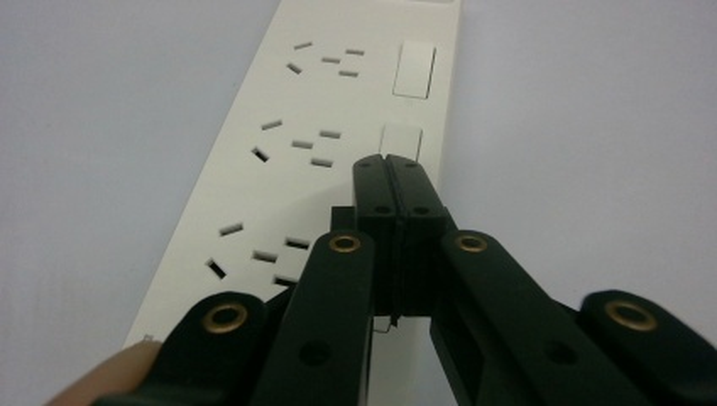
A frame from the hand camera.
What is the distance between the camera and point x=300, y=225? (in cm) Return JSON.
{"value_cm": 12.4}
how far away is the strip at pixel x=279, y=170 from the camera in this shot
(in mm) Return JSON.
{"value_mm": 135}
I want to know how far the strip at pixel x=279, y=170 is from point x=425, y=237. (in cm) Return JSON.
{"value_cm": 7.0}
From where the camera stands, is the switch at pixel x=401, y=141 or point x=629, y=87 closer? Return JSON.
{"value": "switch at pixel x=401, y=141"}
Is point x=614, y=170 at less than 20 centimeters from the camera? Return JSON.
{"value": true}
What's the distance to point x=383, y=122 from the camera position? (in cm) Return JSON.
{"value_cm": 14.2}
